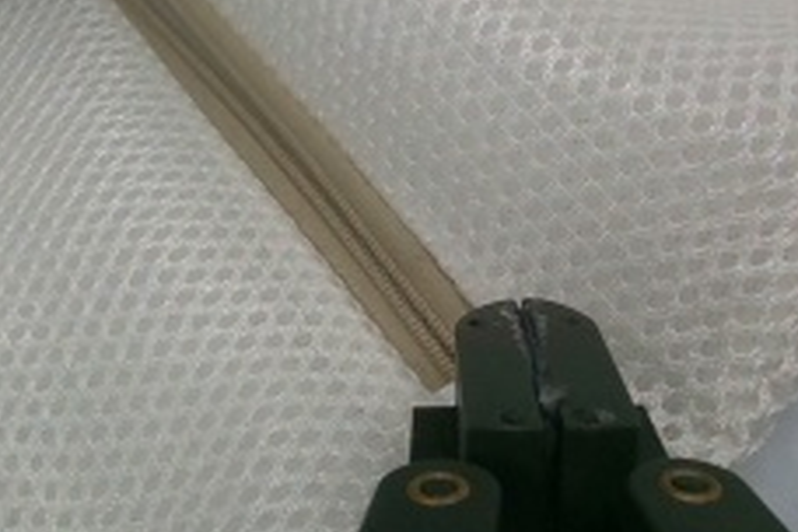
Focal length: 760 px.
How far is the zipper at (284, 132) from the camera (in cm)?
13.0
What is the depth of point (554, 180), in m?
0.101
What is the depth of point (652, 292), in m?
0.098
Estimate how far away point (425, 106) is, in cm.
11.2
